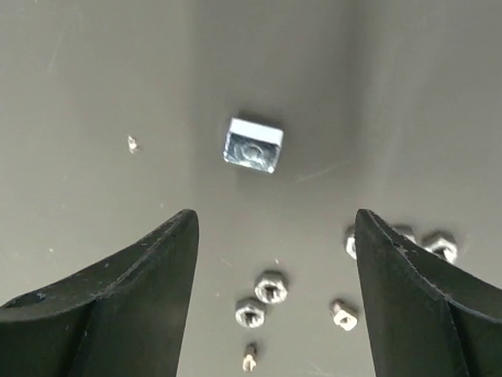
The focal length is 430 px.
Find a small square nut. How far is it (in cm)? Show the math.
Position in the image: (254, 144)
Edges: (227, 139), (279, 152)
Size in the image = √((279 − 227)² + (152 − 139)²) = 54 px
Physical size ≈ 2.0 cm
Depth = focal length × physical size / size in the image = 430 × 2.0 / 54 = 15.9 cm
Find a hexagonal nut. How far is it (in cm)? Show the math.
Position in the image: (270, 285)
Edges: (254, 287), (287, 287)
Size in the image = 287 − 254 = 33 px
Physical size ≈ 1.5 cm
Depth = focal length × physical size / size in the image = 430 × 1.5 / 33 = 19.5 cm
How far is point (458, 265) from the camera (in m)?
0.19
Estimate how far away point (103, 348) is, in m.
0.07
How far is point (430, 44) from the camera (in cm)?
14.2
